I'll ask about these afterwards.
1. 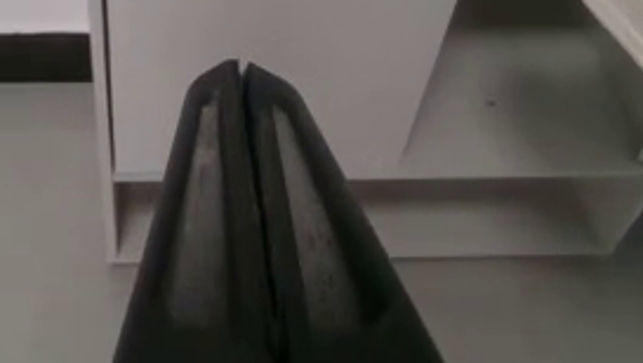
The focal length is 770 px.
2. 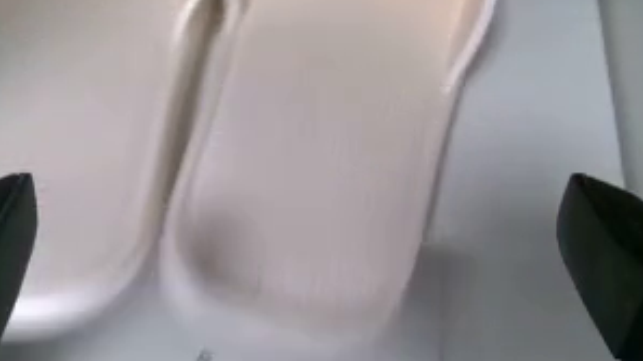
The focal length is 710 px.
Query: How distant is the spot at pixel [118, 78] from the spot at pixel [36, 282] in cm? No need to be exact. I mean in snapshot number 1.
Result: 23 centimetres
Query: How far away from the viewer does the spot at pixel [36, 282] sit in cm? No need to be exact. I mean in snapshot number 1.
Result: 59 centimetres
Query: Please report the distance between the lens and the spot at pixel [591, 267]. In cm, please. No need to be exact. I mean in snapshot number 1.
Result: 73 centimetres
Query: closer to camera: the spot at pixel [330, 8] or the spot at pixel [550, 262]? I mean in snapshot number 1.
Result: The spot at pixel [330, 8]
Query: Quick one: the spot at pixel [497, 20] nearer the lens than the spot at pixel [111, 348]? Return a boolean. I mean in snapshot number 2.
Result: True
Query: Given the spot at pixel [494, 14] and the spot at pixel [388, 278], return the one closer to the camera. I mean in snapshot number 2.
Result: The spot at pixel [388, 278]
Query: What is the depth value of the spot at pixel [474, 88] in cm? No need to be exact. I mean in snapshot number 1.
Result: 65 centimetres
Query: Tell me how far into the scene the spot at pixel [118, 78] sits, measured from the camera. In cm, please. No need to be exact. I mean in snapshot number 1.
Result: 45 centimetres
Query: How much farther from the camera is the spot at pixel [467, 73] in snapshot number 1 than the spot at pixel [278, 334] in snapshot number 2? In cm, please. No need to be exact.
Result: 47 centimetres
